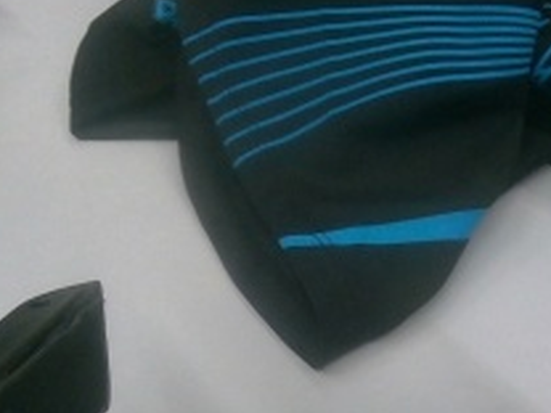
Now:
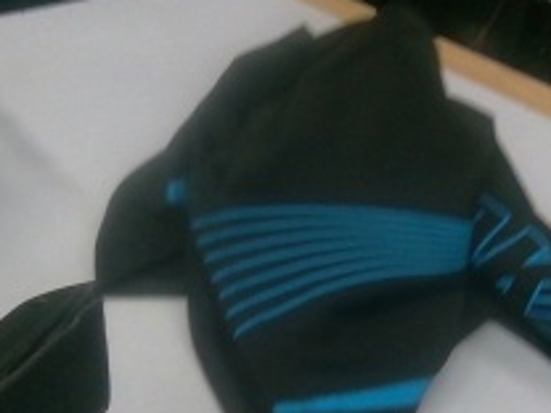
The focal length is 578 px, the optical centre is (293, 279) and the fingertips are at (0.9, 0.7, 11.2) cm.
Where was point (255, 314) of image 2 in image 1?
[259, 139]
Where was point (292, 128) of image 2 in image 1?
out of view
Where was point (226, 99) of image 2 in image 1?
out of view
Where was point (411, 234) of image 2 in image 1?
[458, 32]
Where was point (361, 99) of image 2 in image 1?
out of view
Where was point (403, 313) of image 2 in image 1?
[447, 135]
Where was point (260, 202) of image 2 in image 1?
[265, 4]
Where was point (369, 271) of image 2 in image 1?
[403, 79]
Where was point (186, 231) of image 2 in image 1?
[177, 55]
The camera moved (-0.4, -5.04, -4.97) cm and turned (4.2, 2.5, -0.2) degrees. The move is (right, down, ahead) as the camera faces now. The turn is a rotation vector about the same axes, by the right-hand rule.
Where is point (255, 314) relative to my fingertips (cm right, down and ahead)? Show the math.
In image 1: (259, 139)
Lens distortion: small
With the camera's turn undone = (259, 139) rotated by (-4.2, -2.5, 0.2) degrees = (235, 183)
Disparity in y = 183 - 314 = -131 px
Pixels from centre = 183 - 279 = -96 px
Depth = (focal length * move down - pixels from centre * move ahead) / disparity = (578 * (-5.04) - (-96) * (-4.97)) / (-131) = (-2913.12 - 477.12) / (-131) = -3390.24 / (-131) = 25.9 cm
Right of the camera = (x - centre x) * depth / focal length = (255 - 293) * 25.9 / 578 = -1.7 cm
Down from the camera = (y - centre y) * depth / focal length = (314 - 279) * 25.9 / 578 = 1.6 cm
Offset = (right, down, depth) - fingertips = (-1.7, 1.6, 25.9) - (0.9, 0.7, 11.2) = (-2.6, 0.9, 14.7) cm
Between the fingers? no
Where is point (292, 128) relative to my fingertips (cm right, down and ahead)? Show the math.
In image 1: out of view, so can't triangulate
Estimated depth ≈ 26.5 cm
Right of the camera = (x - centre x) * depth / focal length = (292 - 293) * 26.5 / 578 = 0.0 cm
Down from the camera = (y - centre y) * depth / focal length = (128 - 279) * 26.5 / 578 = -6.9 cm
Offset = (right, down, depth) - fingertips = (0.0, -6.9, 26.5) - (0.9, 0.7, 11.2) = (-0.9, -7.6, 15.3) cm
Between the fingers? no
